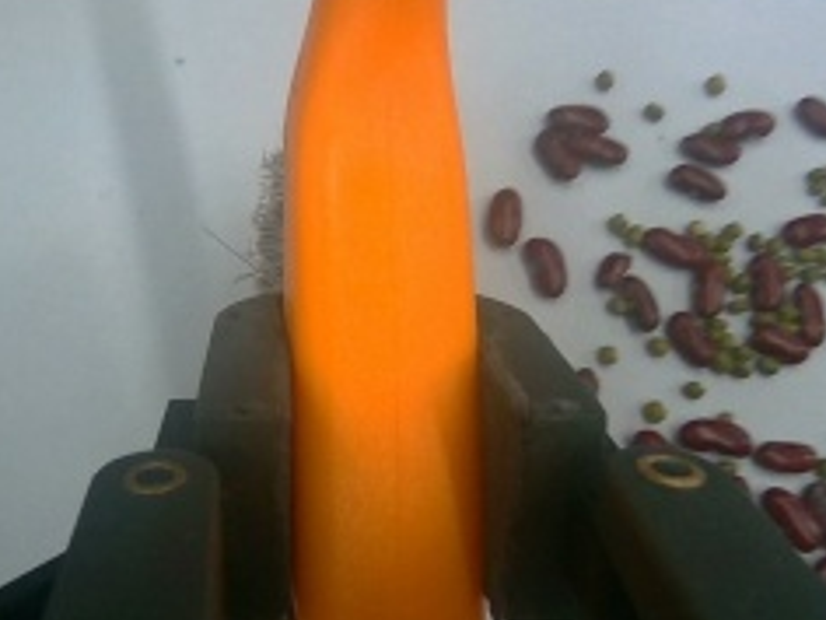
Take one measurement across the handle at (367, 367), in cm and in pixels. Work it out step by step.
Actual span ≈ 2.2 cm
Endpoints: (293, 369), (478, 366)
Span in the image = √((478 - 293)² + (369 - 366)²) = 185 px
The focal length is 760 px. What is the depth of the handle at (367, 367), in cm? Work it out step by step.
Distance = focal length · actual span / span in the image = 760 · 2.2 / 185 = 9.0 cm
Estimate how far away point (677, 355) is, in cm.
19.1
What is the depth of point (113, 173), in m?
0.198
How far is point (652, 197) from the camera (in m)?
0.202
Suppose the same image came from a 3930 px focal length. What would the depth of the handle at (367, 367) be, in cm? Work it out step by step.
Distance = focal length · actual span / span in the image = 3930 · 2.2 / 185 = 46.7 cm
